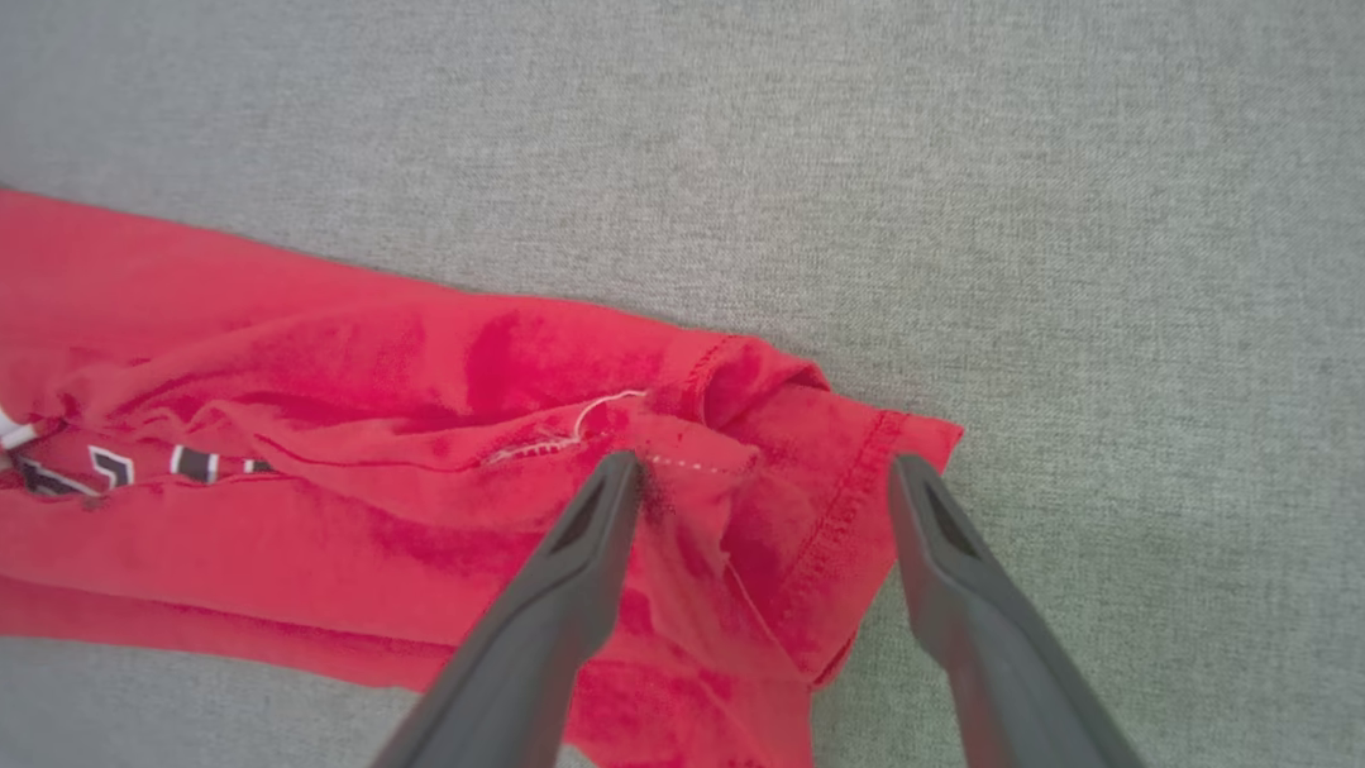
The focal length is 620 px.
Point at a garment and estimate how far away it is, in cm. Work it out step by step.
Location: (304, 434)
Endpoints: (357, 681), (456, 291)
Size in the image = √((456 - 357)² + (681 - 291)²) = 402 px
True size ≈ 10.5 cm
Depth = focal length × true size / size in the image = 620 × 10.5 / 402 = 16.2 cm
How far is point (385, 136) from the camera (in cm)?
19.4
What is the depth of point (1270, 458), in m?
0.135
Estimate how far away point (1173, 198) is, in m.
0.150
